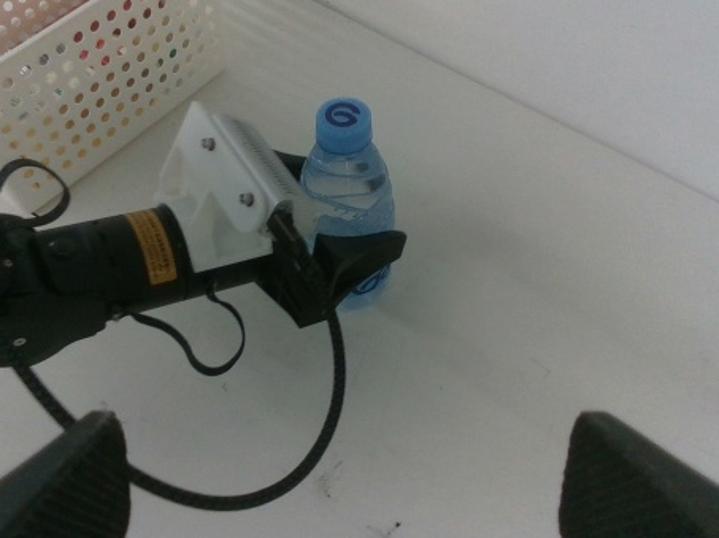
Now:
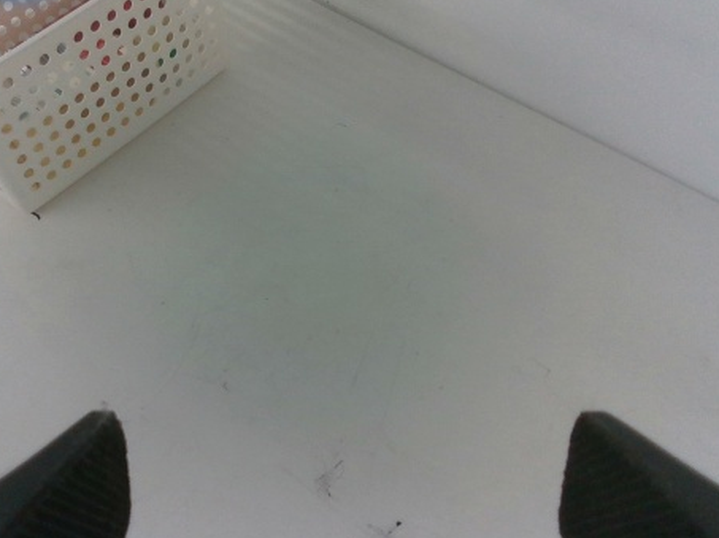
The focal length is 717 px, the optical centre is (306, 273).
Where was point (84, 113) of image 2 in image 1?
[84, 113]
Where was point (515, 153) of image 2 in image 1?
[515, 153]
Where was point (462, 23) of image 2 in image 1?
[462, 23]
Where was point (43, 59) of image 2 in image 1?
[43, 59]
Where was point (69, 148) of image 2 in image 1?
[69, 148]
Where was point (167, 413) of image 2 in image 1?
[166, 413]
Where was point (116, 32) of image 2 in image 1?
[116, 32]
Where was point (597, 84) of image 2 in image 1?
[597, 85]
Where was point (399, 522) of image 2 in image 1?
[398, 524]
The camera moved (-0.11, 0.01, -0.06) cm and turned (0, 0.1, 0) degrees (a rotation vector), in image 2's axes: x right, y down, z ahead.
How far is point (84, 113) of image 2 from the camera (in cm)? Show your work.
In image 1: (84, 113)
Lens distortion: small
Without the rotation = (84, 113) rotated by (0, -0.1, 0) degrees = (83, 113)
Parallax in x = 83 − 84 = -1 px, too small to triangulate
Depth by eye ≈ 56.4 cm
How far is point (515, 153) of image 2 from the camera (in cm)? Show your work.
In image 1: (515, 153)
Lens distortion: small
Without the rotation = (515, 153) rotated by (0, -0.1, 0) degrees = (514, 153)
Parallax in x = 514 − 515 = -1 px, too small to triangulate
Depth by eye ≈ 61.4 cm
